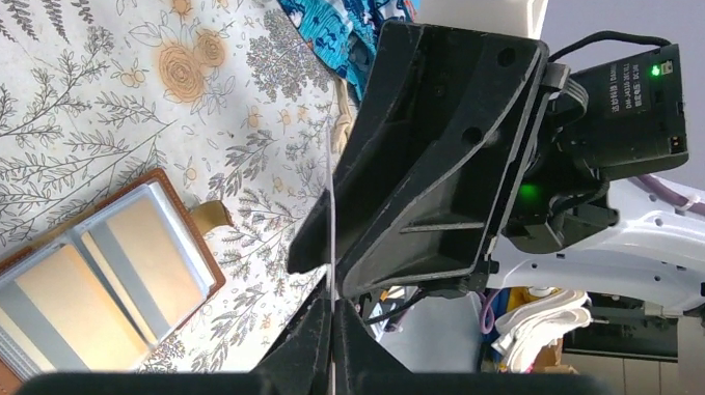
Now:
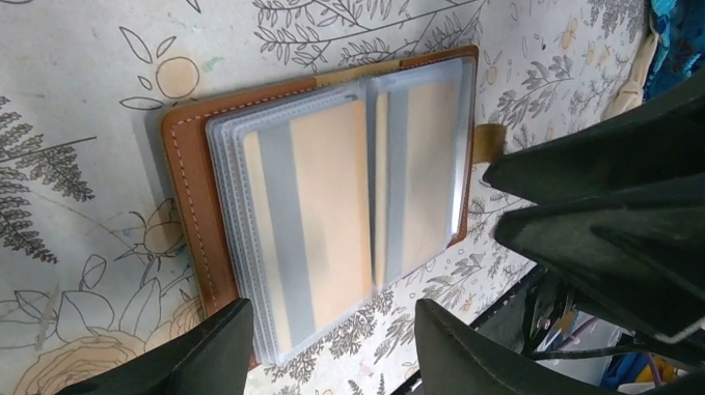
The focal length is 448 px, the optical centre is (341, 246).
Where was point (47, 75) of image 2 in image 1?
out of view
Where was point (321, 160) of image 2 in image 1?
[52, 290]
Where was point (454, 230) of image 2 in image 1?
[209, 281]
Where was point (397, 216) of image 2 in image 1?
[142, 295]
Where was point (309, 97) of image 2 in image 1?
[27, 259]
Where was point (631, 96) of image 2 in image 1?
[344, 126]
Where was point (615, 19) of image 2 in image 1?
[296, 87]
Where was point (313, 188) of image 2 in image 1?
[55, 308]
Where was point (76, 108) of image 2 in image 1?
out of view
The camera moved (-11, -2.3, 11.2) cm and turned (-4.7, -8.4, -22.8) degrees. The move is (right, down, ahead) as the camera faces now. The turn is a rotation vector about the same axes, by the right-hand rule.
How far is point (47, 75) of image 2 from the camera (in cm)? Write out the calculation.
In image 1: out of view, so can't triangulate
Depth ≈ 10.5 cm
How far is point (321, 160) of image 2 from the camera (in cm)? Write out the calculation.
In image 1: (52, 290)
Lens distortion: small
Without the rotation = (52, 290) rotated by (4.7, 8.4, 22.8) degrees = (147, 157)
Disparity in x = 147 - 321 = -174 px
Pixels from centre = 147 - 341 = -194 px
Depth = (focal length · move right - pixels from centre · move ahead) / disparity = (448 · (-11) - (-194) · 11.2) / (-174) = (-4928 - (-2172.8)) / (-174) = -2755.2 / (-174) = 15.8 cm
